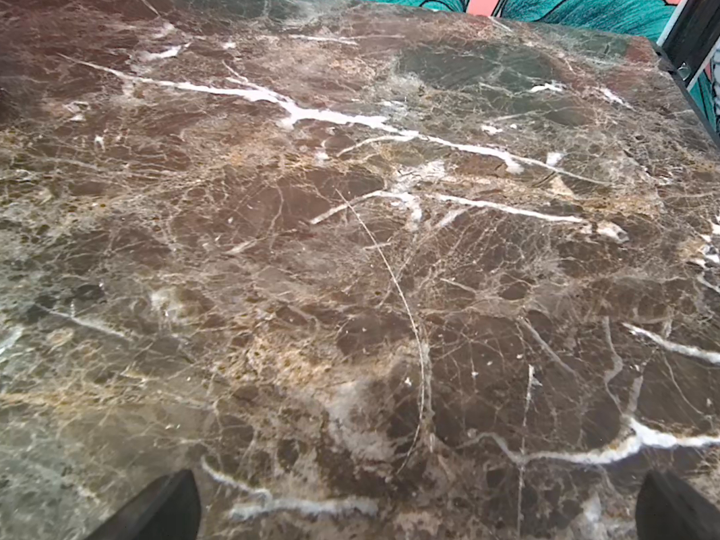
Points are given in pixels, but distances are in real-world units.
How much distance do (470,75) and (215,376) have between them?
0.245 m

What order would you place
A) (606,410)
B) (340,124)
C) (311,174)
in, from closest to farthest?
(606,410), (311,174), (340,124)

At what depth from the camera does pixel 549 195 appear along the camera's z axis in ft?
0.802

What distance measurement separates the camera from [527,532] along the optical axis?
0.154 meters

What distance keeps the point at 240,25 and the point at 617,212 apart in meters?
0.273

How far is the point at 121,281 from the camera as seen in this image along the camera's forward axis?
0.204m

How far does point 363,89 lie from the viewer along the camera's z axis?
0.288 meters

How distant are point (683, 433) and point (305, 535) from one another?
150 millimetres

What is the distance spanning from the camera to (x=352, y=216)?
22.9 cm

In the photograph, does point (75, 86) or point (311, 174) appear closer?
point (311, 174)

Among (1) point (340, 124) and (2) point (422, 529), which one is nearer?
(2) point (422, 529)

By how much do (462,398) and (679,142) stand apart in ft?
0.781

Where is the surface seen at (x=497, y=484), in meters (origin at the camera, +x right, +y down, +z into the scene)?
(0.050, 0.071, 0.162)

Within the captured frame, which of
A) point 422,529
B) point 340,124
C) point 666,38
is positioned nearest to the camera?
point 422,529

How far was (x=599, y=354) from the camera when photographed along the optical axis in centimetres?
19.1

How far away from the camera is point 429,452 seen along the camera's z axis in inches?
6.62

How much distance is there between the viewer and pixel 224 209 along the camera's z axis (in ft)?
0.746

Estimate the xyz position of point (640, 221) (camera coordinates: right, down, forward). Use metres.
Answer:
(0.158, -0.025, 0.237)

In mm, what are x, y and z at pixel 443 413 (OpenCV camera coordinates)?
(34, 52, 176)

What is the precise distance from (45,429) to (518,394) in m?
0.170

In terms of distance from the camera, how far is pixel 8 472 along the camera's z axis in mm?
163

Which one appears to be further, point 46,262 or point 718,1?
point 718,1

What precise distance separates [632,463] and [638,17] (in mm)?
398
